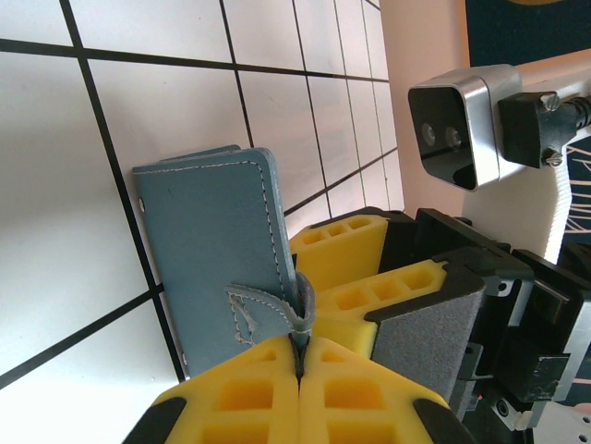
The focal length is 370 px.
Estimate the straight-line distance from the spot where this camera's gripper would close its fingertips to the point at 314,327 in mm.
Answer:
25

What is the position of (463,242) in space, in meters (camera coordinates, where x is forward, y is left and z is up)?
(0.147, -0.068, -0.007)

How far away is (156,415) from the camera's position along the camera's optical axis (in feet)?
0.190

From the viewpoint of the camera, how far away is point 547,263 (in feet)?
0.421

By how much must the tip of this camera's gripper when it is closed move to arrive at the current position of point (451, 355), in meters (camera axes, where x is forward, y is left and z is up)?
(0.024, -0.050, -0.009)

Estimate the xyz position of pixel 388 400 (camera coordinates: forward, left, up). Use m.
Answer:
(0.065, -0.017, -0.031)

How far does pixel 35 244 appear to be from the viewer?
121mm

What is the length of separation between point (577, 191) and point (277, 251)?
0.609m

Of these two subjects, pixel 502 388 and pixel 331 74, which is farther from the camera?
pixel 331 74

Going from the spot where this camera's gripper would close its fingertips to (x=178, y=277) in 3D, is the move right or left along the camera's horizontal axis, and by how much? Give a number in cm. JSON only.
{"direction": "left", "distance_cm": 4.9}

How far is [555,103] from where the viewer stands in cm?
11.4

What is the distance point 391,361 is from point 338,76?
320 millimetres

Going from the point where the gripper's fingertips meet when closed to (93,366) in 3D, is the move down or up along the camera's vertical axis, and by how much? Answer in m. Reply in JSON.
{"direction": "down", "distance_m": 0.019}

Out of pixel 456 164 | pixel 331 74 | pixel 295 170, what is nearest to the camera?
pixel 456 164

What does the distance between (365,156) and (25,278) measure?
14.57 inches

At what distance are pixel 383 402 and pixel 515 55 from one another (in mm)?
615

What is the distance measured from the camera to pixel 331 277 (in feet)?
0.564

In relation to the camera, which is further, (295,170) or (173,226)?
(295,170)

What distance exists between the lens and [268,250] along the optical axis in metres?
0.104

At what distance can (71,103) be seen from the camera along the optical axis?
5.29 inches

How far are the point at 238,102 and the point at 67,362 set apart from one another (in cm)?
16.3

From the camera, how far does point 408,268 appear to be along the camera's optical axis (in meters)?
0.130

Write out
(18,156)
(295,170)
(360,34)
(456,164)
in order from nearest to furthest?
(18,156), (456,164), (295,170), (360,34)

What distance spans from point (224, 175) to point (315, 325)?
5.5 centimetres

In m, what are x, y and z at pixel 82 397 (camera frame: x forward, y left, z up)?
(0.132, 0.077, -0.063)

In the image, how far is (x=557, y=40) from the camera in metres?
0.502
